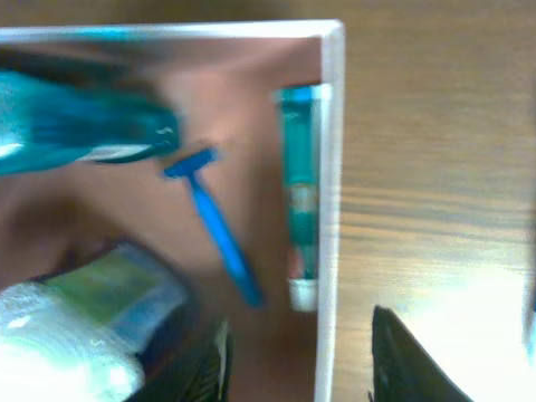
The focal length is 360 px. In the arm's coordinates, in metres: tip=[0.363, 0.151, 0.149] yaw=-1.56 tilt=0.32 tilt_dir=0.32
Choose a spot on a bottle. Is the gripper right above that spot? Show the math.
Bottle: at (17, 123)
Where the gripper would land: (309, 228)
Error right in the picture ≈ -0.098 m
Error up in the picture ≈ 0.057 m
Picture right, in the arm's axes = (cos(yaw), sin(yaw)) = (cos(-1.56), sin(-1.56)) = (0.011, -1.000)
Picture up, in the arm's axes = (-sin(yaw), cos(yaw)) = (1.000, 0.011)
Move = error right × picture right + error up × picture up = -0.098 × (0.011, -1.000) + 0.057 × (1.000, 0.011) = (0.056, 0.099) m
New position = tip + move = (0.363, 0.151) + (0.056, 0.099) = (0.419, 0.250) m
Length of the move = √(0.056² + 0.099²) = 0.114 m
Lined up (within 0.02 m)? 0.114 ≥ 0.02, so no
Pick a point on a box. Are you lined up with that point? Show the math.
Box: at (216, 67)
Where the gripper would land: (309, 228)
Error right in the picture ≈ -0.065 m
Error up in the picture ≈ 0.105 m
Picture right, in the arm's axes = (cos(yaw), sin(yaw)) = (cos(-1.56), sin(-1.56)) = (0.011, -1.000)
Picture up, in the arm's axes = (-sin(yaw), cos(yaw)) = (1.000, 0.011)
Move = error right × picture right + error up × picture up = -0.065 × (0.011, -1.000) + 0.105 × (1.000, 0.011) = (0.104, 0.066) m
New position = tip + move = (0.363, 0.151) + (0.104, 0.066) = (0.467, 0.217) m
Length of the move = √(0.104² + 0.066²) = 0.123 m
Lined up (within 0.02 m)? 0.123 ≥ 0.02, so no
